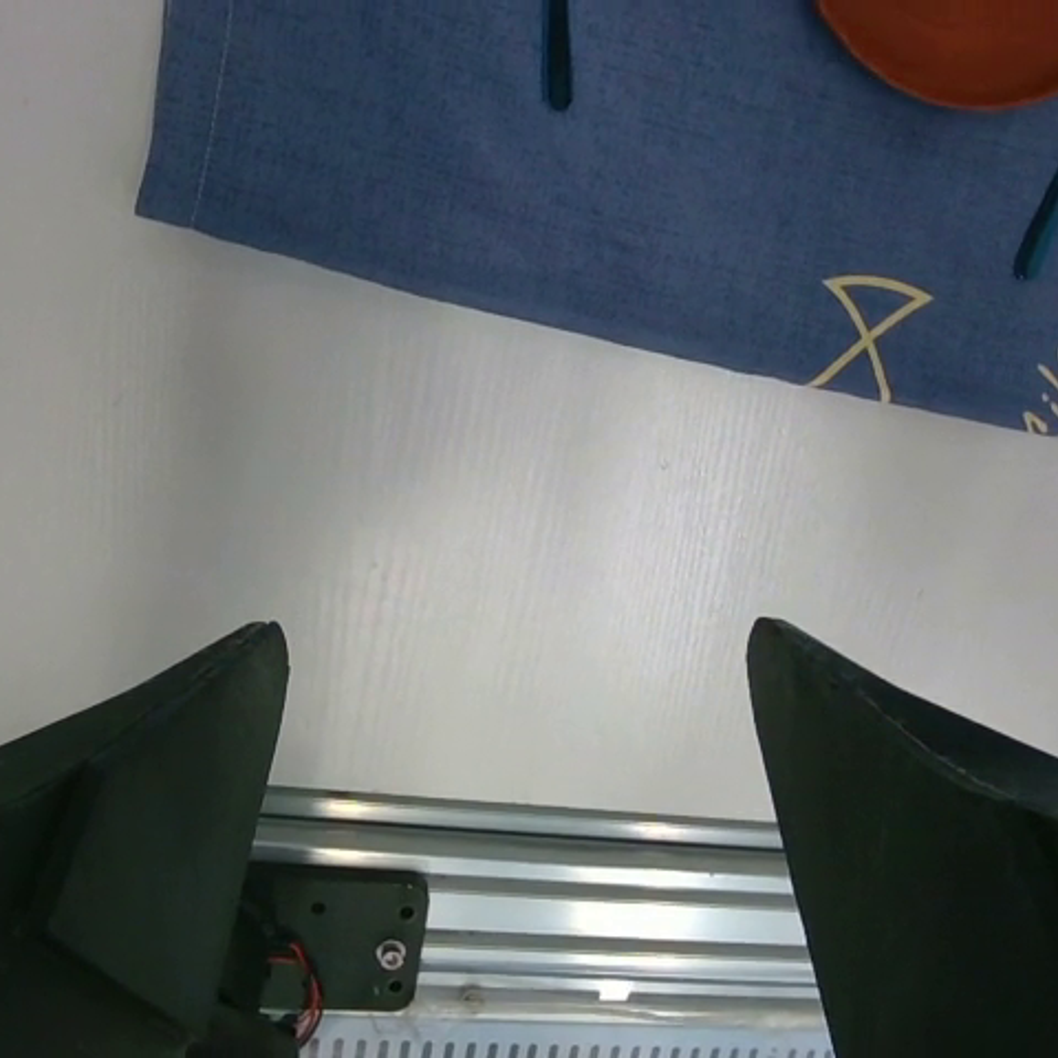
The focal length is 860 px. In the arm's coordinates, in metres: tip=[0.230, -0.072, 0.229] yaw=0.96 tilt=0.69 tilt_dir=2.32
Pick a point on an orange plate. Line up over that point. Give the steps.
Orange plate: pixel (955, 54)
Where the gripper would land: (431, 475)
Error right in the image ≈ 0.213 m
Error up in the image ≈ 0.168 m
Image right, in the arm's axes = (cos(yaw), sin(yaw)) = (cos(0.96), sin(0.96)) = (0.574, 0.819)
Image up, in the arm's axes = (-sin(yaw), cos(yaw)) = (-0.819, 0.574)
Move = error right × image right + error up × image up = 0.213 × (0.574, 0.819) + 0.168 × (-0.819, 0.574) = (-0.015, 0.271) m
Target = tip + move = (0.230, -0.072) + (-0.015, 0.271) = (0.215, 0.199) m
Distance to move = √((-0.015)² + 0.271²) = 0.271 m
Lined up already (within 0.02 m)? 0.271 ≥ 0.02, so no
